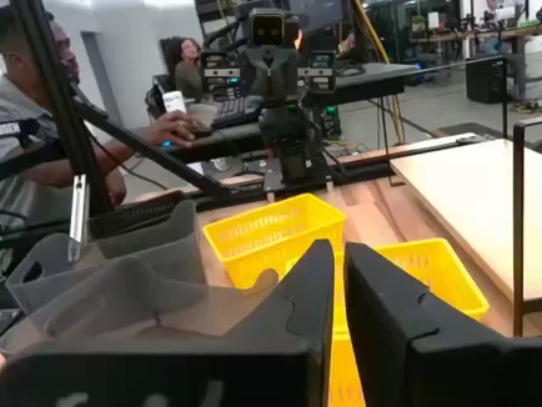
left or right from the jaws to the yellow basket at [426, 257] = right
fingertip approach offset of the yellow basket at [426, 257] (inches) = 9.4
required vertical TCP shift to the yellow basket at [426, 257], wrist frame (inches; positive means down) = 5.7
